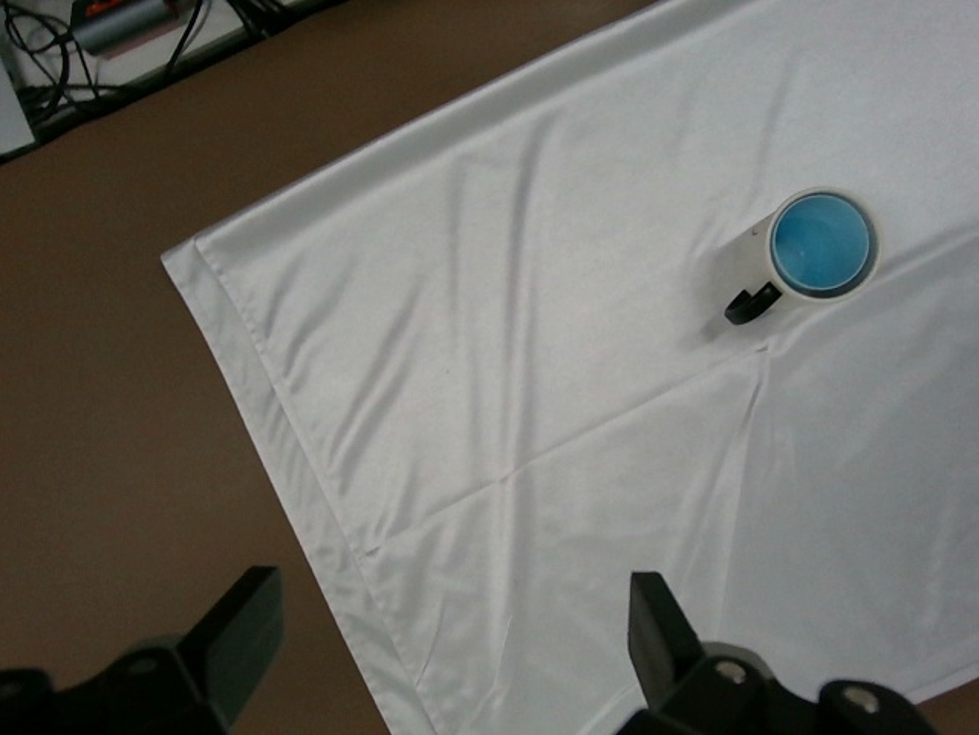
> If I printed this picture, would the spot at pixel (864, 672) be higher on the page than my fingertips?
No
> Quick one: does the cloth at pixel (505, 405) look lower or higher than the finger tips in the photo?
Higher
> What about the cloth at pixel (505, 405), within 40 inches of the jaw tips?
Yes
